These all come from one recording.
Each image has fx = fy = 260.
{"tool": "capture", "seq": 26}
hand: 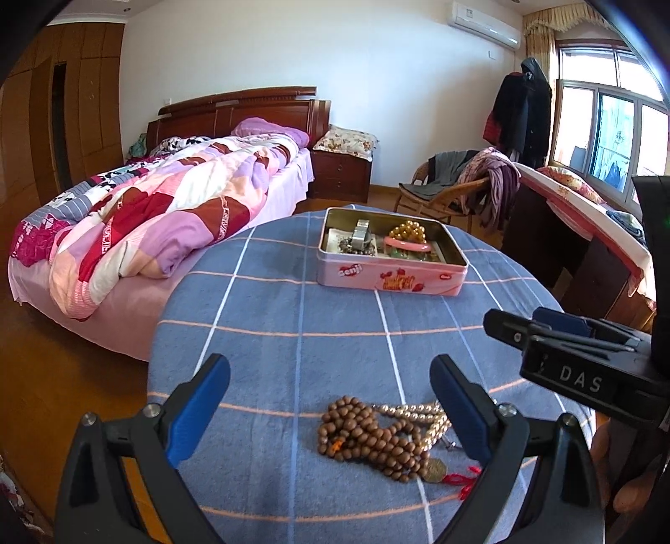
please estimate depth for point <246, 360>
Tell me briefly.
22.0 cm.
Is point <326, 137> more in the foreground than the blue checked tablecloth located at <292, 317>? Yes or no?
no
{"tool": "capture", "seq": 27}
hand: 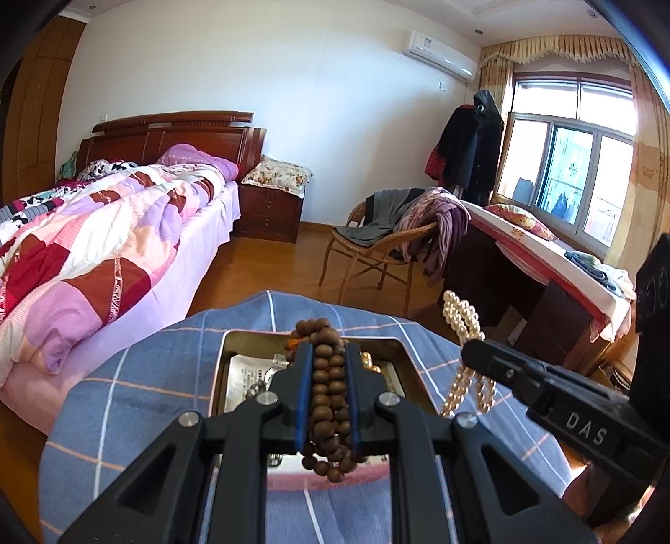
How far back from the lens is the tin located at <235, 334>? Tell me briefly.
Around 24.6 cm.
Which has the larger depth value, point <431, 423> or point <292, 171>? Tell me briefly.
Point <292, 171> lies farther out.
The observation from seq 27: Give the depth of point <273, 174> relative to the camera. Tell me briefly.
Maybe 183.9 cm.
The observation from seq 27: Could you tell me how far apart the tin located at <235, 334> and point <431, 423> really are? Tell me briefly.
Approximately 21.7 cm.
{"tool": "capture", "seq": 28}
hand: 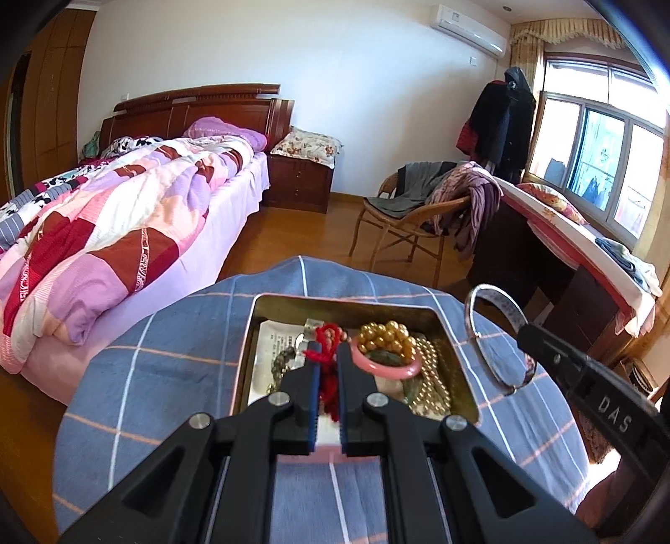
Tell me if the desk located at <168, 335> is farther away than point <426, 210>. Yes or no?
no
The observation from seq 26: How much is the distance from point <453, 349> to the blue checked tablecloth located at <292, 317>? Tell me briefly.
~17.8 cm
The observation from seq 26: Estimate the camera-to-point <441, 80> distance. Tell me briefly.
167.4 cm or so.
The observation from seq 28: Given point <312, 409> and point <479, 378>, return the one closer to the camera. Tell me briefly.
It looks like point <312, 409> is nearer.
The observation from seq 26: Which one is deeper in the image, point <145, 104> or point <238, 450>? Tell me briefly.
That's point <145, 104>.
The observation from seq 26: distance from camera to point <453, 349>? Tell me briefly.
I'd say 24.5 cm.
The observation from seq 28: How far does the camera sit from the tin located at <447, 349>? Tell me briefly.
Its depth is about 23.6 cm.
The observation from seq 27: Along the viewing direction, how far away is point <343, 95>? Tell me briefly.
Estimated at 183.9 cm.
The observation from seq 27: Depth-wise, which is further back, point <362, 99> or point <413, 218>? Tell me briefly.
The more distant is point <362, 99>.
